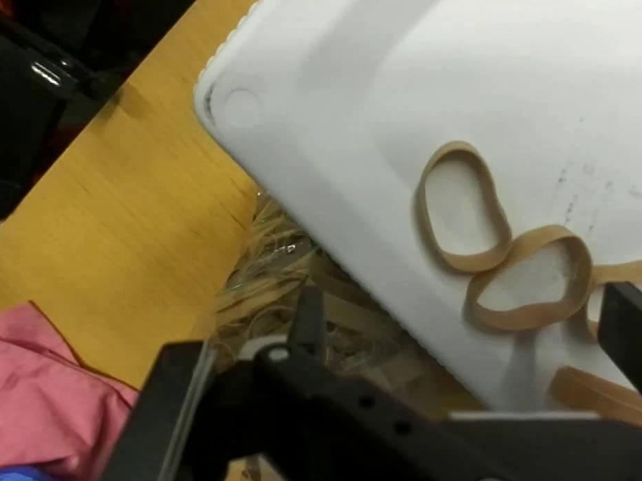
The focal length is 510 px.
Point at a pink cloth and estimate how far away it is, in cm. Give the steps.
Position in the image: (25, 409)
Opposite edges: (33, 464), (34, 307)
Size in the image = √((34 − 33)² + (464 − 307)²) = 157 px
Real size ≈ 12.7 cm
Distance = focal length × real size / size in the image = 510 × 12.7 / 157 = 41.3 cm
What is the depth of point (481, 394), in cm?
22.8
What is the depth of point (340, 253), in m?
0.203
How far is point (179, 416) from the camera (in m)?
0.091
